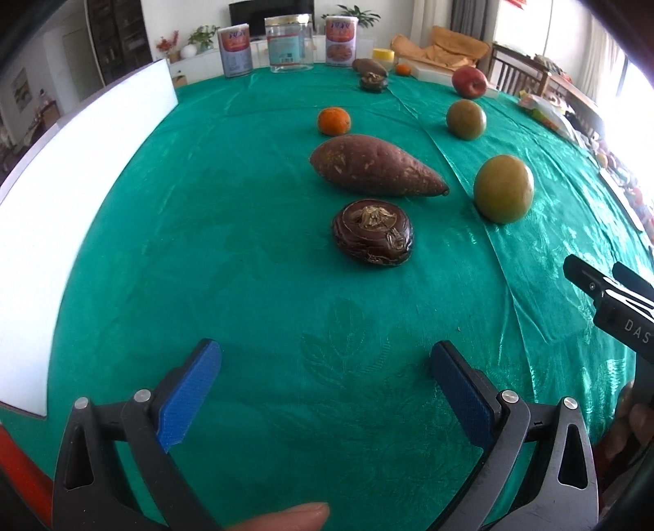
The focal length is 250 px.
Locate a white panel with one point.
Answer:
[74, 196]

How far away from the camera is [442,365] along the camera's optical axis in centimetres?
9.6

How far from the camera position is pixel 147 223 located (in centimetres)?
16.0

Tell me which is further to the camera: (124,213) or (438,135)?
(438,135)

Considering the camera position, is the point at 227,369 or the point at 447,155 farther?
the point at 447,155

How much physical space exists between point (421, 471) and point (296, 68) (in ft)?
1.863

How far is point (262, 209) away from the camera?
0.161 m

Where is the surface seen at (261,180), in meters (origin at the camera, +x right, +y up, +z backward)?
(-0.047, 0.068, -0.179)

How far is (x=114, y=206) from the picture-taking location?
0.177m

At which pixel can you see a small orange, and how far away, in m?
[334,121], 0.201 m

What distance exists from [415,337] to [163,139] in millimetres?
342

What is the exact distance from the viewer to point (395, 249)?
0.123 meters

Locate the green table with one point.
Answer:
(204, 245)

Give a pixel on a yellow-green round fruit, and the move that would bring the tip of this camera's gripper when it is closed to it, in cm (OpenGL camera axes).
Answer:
(504, 188), offset (12.1, 9.0, -0.1)

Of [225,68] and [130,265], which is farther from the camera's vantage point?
[225,68]

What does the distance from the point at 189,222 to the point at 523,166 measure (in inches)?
9.49

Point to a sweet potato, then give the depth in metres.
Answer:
[374, 171], 0.142 metres

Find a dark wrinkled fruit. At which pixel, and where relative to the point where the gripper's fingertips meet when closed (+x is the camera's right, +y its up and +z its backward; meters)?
[374,232], offset (0.025, 0.054, 0.008)

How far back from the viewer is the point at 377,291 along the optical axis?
0.422ft

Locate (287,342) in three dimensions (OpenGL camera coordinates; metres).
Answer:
(-0.017, -0.034, -0.115)

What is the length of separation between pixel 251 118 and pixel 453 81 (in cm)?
36.5

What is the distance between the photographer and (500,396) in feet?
0.205

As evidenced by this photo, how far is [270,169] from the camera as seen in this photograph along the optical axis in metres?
0.186
